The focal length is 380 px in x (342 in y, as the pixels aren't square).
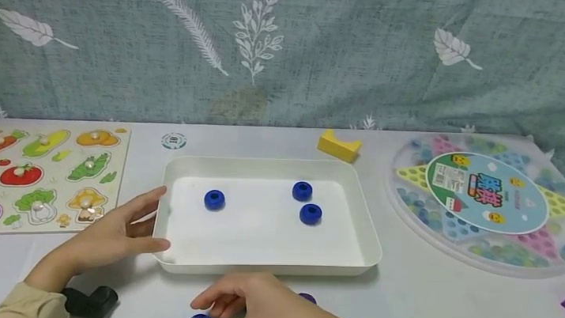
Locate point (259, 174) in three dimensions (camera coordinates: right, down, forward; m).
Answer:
(-0.034, 0.026, 0.561)

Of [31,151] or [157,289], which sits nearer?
[157,289]

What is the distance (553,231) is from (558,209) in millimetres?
50

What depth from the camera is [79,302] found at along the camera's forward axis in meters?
0.357

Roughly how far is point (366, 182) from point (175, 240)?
0.969ft

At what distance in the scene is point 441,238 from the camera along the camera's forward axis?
52.8 cm

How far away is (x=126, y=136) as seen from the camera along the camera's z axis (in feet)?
1.963

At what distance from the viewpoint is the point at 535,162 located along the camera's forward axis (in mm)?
672

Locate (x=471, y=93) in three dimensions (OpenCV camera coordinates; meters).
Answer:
(0.309, -0.118, 0.682)

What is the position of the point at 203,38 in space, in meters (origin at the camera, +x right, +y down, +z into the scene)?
(-0.118, -0.196, 0.564)

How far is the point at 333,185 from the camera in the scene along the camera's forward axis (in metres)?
0.574

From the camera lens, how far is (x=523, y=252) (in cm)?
52.5

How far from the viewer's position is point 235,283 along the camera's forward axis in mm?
363

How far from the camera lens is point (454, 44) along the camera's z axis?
2.043ft

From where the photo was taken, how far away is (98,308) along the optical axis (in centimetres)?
37.0

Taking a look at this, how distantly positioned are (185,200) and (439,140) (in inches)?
17.14

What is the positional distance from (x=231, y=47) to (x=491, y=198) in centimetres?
44.9

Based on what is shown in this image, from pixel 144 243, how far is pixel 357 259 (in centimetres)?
26.0

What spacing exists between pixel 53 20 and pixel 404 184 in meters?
0.569
